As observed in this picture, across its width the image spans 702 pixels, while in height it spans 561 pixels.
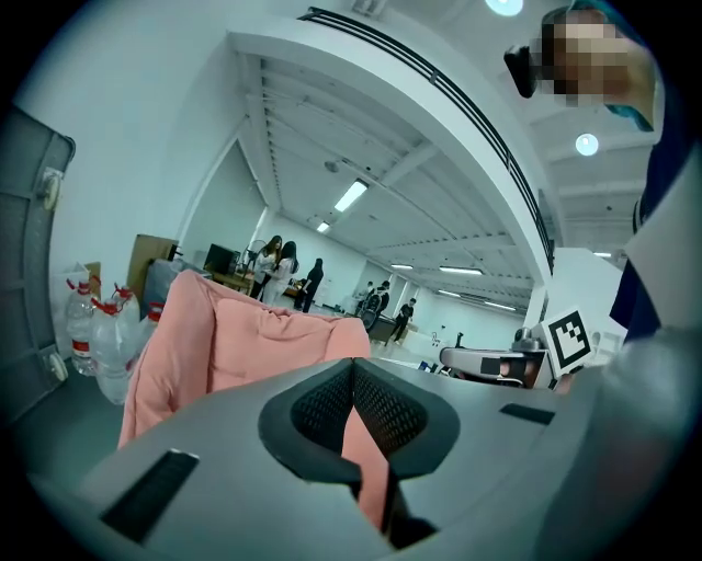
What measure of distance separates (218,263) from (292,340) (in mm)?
2670

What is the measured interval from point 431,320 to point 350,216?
4.45 metres

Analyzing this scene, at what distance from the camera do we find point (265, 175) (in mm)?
3062

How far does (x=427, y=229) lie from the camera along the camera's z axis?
3267 mm

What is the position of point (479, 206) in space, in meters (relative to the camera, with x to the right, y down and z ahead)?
(1.823, -1.016, 1.914)

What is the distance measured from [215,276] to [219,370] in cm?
248.5

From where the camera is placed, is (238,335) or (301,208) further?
(301,208)

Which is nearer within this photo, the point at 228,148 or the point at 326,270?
the point at 228,148

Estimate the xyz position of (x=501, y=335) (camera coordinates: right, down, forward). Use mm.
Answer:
(4728, 1833, 4024)

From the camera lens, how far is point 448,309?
18.363ft

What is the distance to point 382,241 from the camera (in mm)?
4959

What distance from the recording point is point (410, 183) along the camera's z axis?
218.0 centimetres

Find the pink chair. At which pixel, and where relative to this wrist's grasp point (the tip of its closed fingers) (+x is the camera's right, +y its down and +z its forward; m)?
[241,340], offset (-0.316, 0.123, 0.293)

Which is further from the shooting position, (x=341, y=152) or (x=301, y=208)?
(x=301, y=208)

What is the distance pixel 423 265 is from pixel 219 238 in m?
5.47

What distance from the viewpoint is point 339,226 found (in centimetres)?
485.4

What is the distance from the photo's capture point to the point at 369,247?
526.4cm

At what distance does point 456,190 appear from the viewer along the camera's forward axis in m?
1.87
